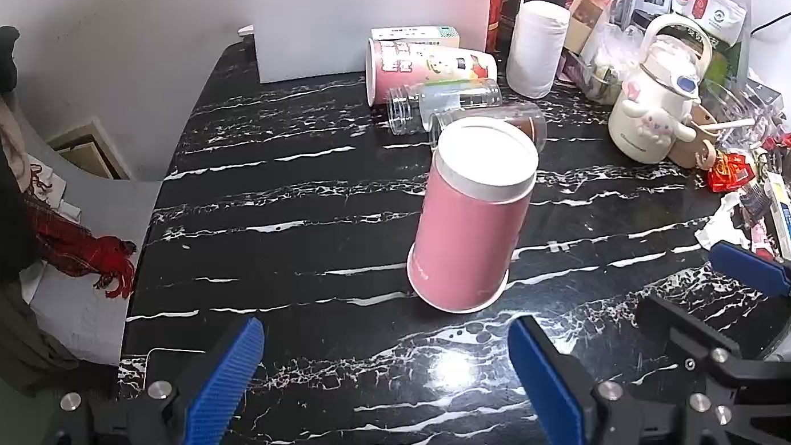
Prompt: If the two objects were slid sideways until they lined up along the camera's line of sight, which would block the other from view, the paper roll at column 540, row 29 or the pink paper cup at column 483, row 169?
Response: the pink paper cup

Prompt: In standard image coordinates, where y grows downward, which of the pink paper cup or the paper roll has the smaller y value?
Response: the paper roll

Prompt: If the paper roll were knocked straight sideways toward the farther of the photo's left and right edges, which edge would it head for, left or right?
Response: left

